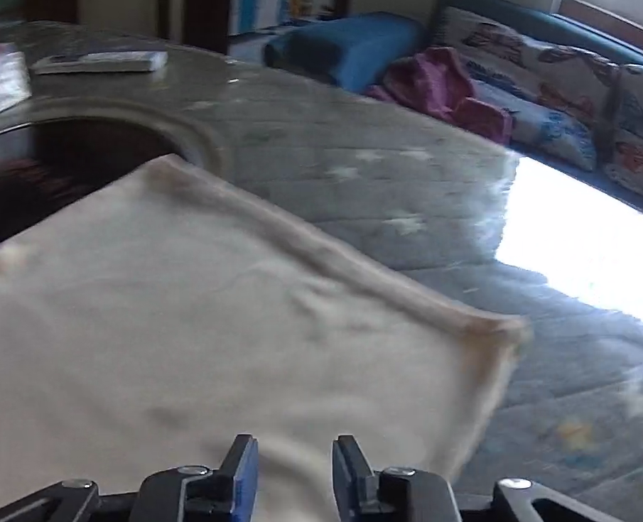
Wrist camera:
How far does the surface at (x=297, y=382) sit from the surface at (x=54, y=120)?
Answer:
Just about 37.3 cm.
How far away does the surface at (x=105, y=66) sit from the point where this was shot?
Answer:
55.3 cm.
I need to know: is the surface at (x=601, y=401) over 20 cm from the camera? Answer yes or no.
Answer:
Yes.
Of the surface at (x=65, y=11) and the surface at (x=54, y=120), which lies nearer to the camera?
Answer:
Looks like the surface at (x=54, y=120).
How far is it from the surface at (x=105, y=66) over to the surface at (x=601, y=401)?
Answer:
Straight line: 58.7 cm.
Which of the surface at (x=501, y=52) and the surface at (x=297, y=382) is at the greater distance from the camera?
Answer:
It's the surface at (x=501, y=52).
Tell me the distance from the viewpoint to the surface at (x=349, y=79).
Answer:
Depth: 130.2 cm.
